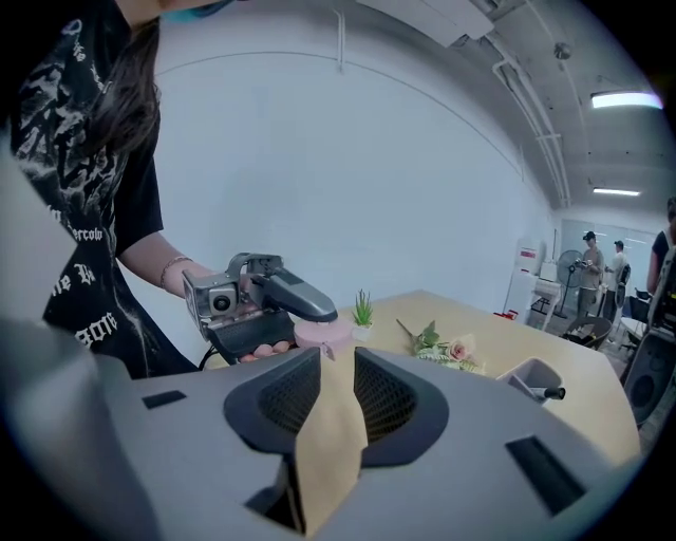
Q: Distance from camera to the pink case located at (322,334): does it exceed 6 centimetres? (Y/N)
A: Y
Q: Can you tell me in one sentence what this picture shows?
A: A fisheye view over a gray gripper shows a person in a black printed shirt using a hand-held gripper device on a round pink object at a light wooden table, with a small potted plant, flowers and a few people in the background.
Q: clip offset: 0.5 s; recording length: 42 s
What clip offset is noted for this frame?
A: 0.5 s
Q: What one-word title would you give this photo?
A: Gripping
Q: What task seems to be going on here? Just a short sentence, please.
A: Someone seems to be handling a round pink object with a hand-held gripper.
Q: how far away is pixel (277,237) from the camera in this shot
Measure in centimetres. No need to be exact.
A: About 67 centimetres
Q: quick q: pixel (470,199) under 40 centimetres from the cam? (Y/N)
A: N
